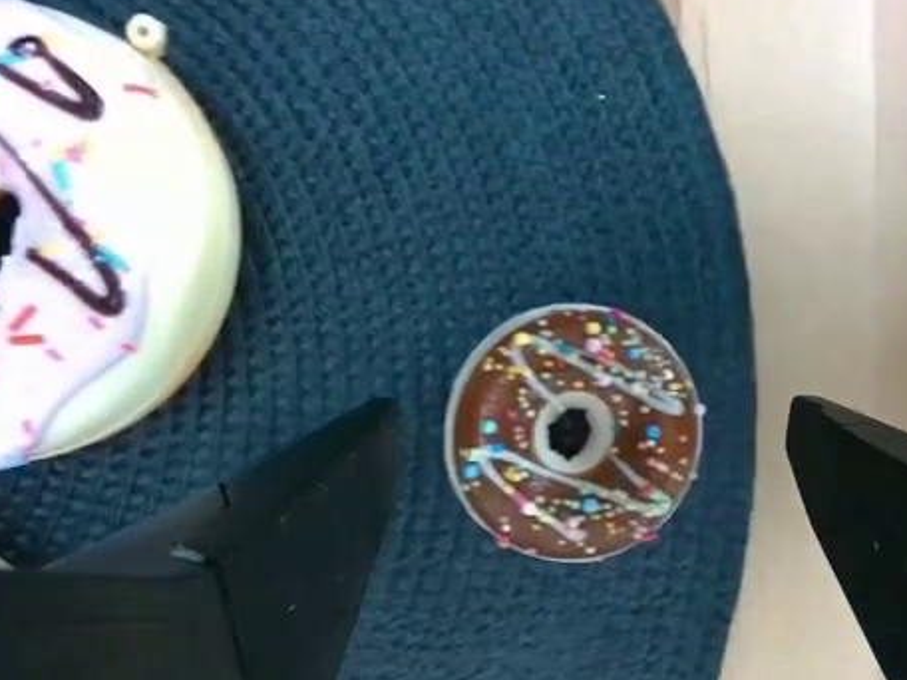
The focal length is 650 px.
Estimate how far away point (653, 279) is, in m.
0.136
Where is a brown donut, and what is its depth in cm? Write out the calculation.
Location: (575, 406)
Edges: (446, 432), (701, 432)
Size in the image = 701 − 446 = 255 px
Real size ≈ 4.7 cm
Distance = focal length × real size ÷ size in the image = 650 × 4.7 ÷ 255 = 12.0 cm
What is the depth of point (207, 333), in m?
0.120
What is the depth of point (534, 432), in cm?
11.8
